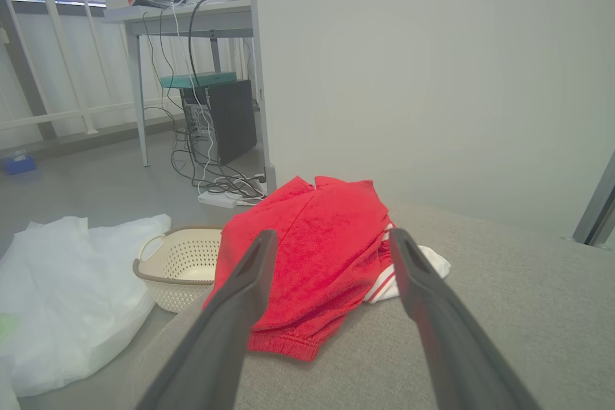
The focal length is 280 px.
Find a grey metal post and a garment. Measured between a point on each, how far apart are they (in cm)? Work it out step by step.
Grey metal post: at (37, 111), depth ≈ 179.2 cm
Garment: at (328, 220), depth ≈ 32.1 cm
Offset across the image ≈ 220.2 cm
Depth offset = 179.2 - 32.1 = 147.1 cm
Distance = √(offset across the image² + depth offset²) = √(220.2² + 147.1²) = 264.8 cm
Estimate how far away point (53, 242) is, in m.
0.813
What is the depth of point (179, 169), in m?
1.643
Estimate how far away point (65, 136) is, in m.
1.967
